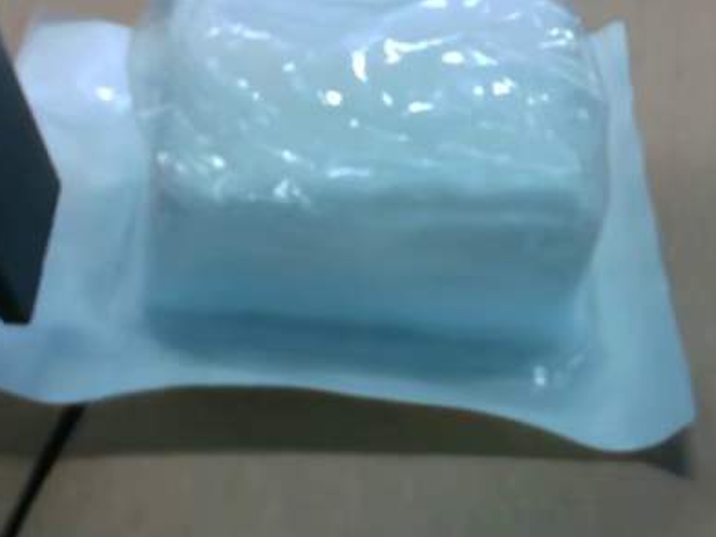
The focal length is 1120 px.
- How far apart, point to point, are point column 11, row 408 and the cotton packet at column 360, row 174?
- approx 4.6 cm
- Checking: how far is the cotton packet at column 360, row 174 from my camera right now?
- Somewhere near 11.7 cm.
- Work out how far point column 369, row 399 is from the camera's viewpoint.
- Depth: 12.6 cm.
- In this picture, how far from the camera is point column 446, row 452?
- I'd say 12.1 cm.
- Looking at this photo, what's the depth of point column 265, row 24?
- Somewhere near 13.1 cm.
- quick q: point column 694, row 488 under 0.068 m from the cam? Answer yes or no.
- No
